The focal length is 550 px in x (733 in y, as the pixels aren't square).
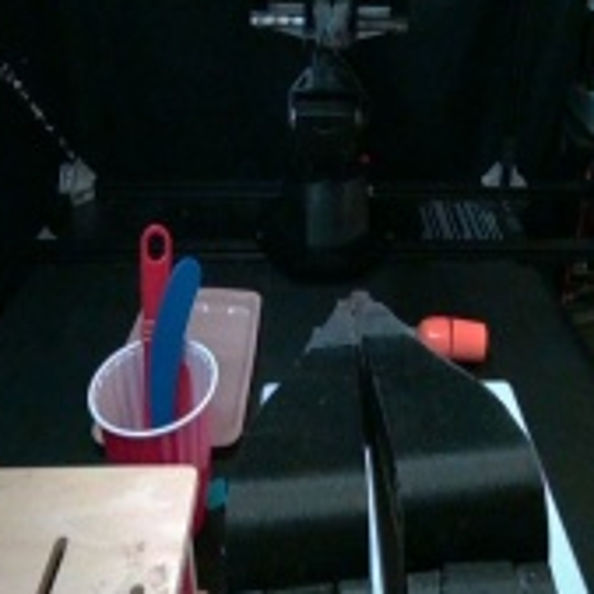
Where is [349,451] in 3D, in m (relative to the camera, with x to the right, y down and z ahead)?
(0.008, 0.017, 0.080)

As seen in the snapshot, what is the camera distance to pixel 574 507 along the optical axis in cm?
7.1

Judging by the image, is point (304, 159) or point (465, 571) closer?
point (465, 571)

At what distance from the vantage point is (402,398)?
3.62 inches

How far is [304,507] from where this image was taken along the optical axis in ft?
0.241

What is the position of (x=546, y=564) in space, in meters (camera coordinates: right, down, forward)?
(0.034, 0.027, 0.073)

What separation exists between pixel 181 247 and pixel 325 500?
0.664 metres

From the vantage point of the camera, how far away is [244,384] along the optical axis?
532 mm

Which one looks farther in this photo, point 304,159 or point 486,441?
point 304,159

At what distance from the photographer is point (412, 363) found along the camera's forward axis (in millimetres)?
103

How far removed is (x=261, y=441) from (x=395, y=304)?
1.811ft

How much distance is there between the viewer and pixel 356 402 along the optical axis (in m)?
0.092

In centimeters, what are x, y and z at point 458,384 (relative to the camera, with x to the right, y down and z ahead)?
(2.8, 1.1, 9.4)

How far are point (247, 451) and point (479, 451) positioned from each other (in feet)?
0.110

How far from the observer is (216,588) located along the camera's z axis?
7.3 cm

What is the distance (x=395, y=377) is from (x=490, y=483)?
1.13 inches

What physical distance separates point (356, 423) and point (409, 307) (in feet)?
1.786

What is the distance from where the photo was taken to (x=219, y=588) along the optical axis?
0.073 m

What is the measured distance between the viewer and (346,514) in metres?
0.073

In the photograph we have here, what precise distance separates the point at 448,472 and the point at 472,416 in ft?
0.044
